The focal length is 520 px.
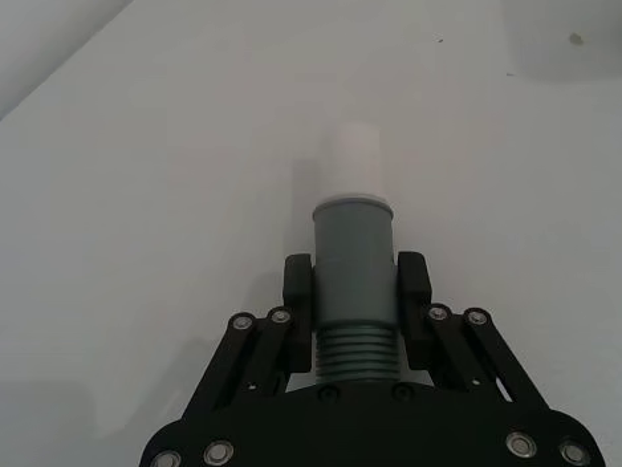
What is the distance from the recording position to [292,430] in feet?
0.363

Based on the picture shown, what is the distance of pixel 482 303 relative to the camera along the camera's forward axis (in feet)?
0.560

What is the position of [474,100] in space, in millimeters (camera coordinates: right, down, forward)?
(66, -54, 205)

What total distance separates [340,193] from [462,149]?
5.8cm

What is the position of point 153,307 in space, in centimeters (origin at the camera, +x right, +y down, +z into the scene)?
(-5.7, 2.7, 19.4)

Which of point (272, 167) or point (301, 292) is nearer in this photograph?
point (301, 292)

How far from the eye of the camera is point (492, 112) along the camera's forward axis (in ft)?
0.656

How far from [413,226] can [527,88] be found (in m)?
0.076

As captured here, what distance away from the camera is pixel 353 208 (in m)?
0.167

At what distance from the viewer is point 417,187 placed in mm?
192

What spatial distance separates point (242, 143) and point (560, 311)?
0.444 feet

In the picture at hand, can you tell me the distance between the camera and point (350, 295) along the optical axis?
15.7 centimetres

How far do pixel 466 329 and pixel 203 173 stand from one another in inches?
4.75

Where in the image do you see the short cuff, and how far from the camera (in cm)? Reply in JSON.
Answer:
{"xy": [353, 243], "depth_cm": 16.3}

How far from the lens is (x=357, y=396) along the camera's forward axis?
0.385 ft

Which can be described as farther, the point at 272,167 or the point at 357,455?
the point at 272,167

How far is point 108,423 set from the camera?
0.590 feet

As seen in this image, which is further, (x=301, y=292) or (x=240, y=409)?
(x=301, y=292)
